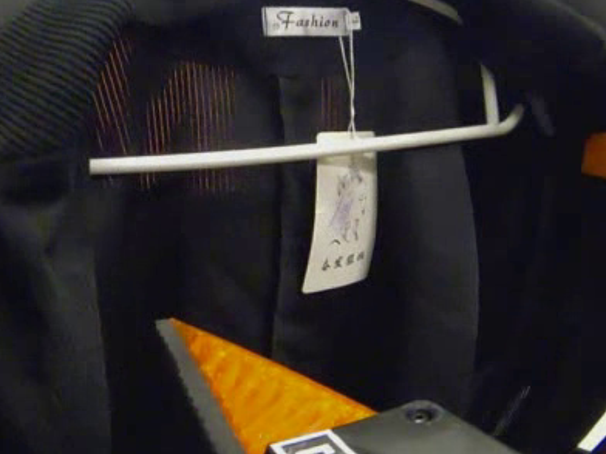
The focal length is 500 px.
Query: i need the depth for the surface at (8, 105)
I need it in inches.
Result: 6.5 inches
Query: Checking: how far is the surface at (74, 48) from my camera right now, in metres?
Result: 0.170 metres
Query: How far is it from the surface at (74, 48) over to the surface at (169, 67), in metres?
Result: 0.057 metres
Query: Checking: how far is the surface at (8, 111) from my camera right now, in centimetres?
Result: 16.4 centimetres
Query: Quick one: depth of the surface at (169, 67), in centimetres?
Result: 22.1 centimetres
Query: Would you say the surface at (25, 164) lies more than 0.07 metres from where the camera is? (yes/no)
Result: yes
